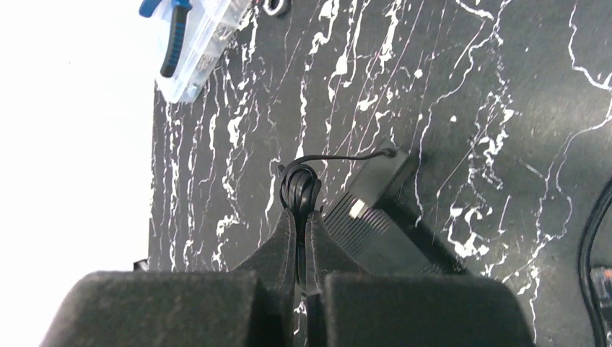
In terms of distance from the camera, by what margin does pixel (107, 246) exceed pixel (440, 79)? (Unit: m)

0.390

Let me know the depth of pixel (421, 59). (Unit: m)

0.259

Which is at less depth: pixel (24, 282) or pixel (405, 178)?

pixel (405, 178)

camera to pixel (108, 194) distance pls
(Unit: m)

0.612

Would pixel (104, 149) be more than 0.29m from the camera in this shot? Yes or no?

Yes

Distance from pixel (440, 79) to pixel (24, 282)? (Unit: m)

0.734

